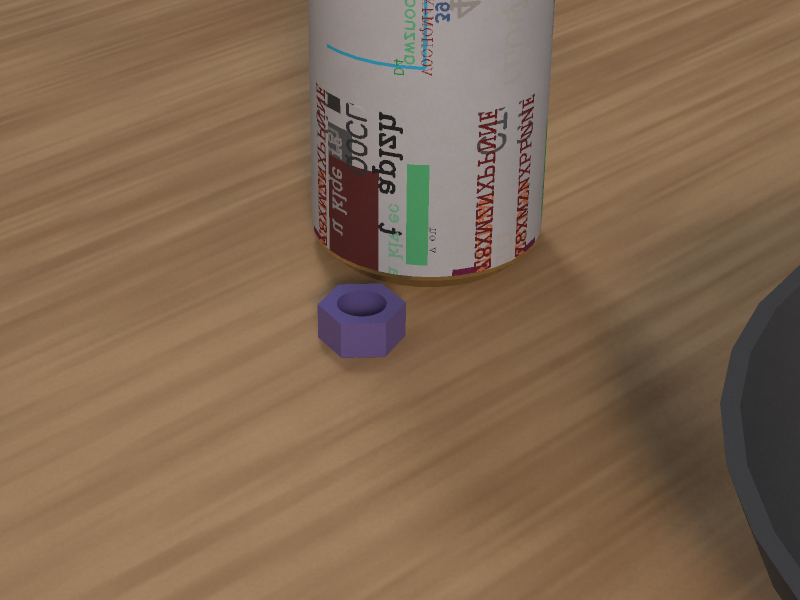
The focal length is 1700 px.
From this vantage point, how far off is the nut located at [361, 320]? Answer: roughly 350 mm
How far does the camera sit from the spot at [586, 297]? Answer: roughly 375 mm
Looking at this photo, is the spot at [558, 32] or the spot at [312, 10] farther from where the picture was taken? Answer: the spot at [558, 32]
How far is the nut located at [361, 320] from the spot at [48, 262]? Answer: roughly 82 mm
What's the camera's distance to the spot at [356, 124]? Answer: roughly 359 mm
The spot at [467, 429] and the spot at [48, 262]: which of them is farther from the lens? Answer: the spot at [48, 262]
